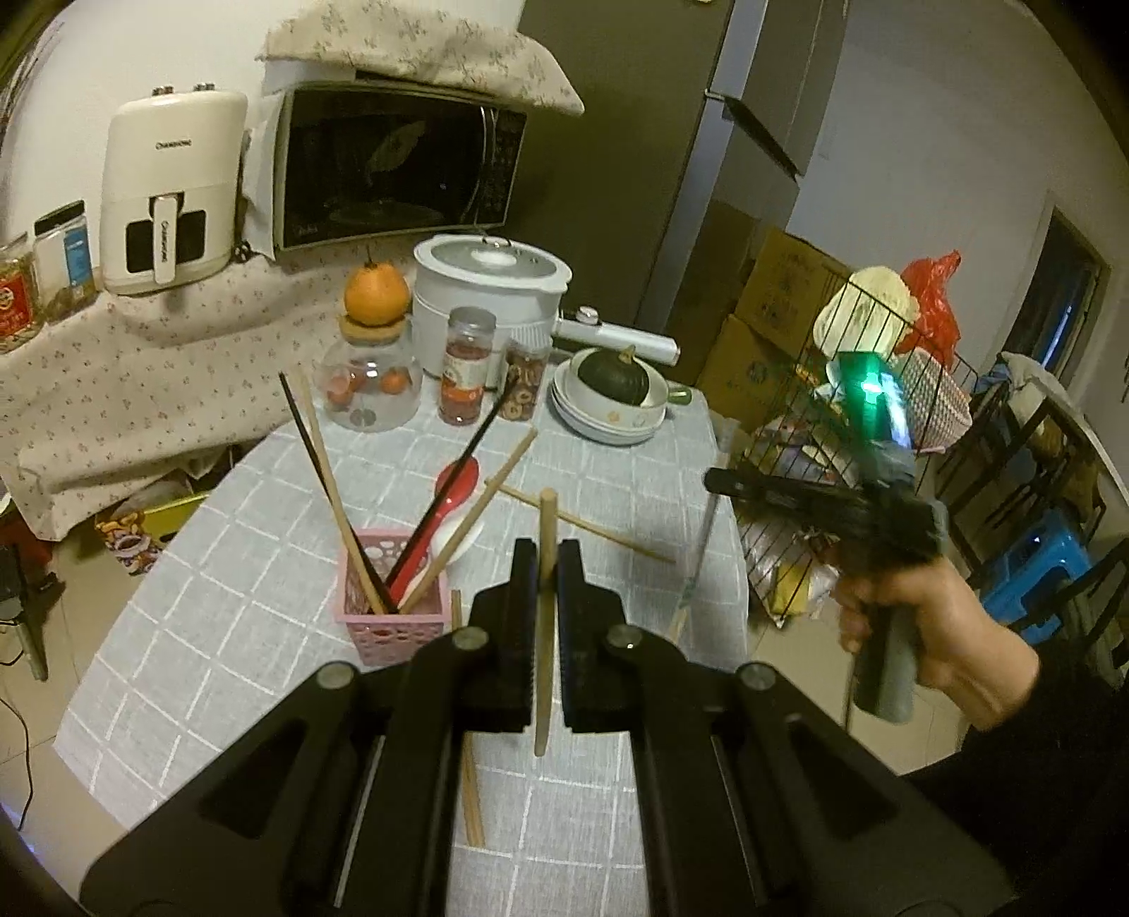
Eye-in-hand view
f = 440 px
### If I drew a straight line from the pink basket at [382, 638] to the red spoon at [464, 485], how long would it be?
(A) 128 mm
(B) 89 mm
(A) 128 mm

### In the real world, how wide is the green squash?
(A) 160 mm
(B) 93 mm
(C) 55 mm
(B) 93 mm

